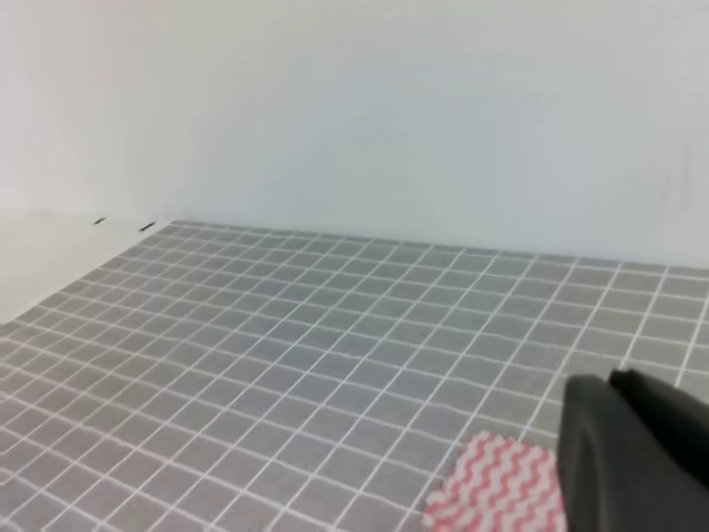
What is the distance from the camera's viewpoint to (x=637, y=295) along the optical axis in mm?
716

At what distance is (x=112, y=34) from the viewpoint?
101.6 cm

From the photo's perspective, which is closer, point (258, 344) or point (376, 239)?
point (258, 344)

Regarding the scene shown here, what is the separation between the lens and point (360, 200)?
0.942 m

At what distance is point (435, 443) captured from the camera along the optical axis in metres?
0.581

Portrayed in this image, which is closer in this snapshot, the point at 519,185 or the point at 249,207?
the point at 519,185

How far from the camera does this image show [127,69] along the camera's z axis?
3.419 ft

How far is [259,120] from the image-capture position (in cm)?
95.9

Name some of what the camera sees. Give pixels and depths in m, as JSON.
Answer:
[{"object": "white wall", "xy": [355, 101], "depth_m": 0.858}]

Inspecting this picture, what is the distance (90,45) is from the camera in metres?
1.054

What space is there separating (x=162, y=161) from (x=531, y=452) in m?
0.805

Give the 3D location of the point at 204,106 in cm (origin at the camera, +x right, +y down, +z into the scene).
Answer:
(-20.4, -26.4, 100.2)

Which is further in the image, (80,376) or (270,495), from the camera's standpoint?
(80,376)

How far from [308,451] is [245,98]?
548 mm

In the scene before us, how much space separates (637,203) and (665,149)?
0.224 feet

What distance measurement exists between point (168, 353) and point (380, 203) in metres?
0.346

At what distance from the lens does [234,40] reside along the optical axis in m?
0.903

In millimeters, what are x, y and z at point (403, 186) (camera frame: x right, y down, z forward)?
(81, -131, 891)
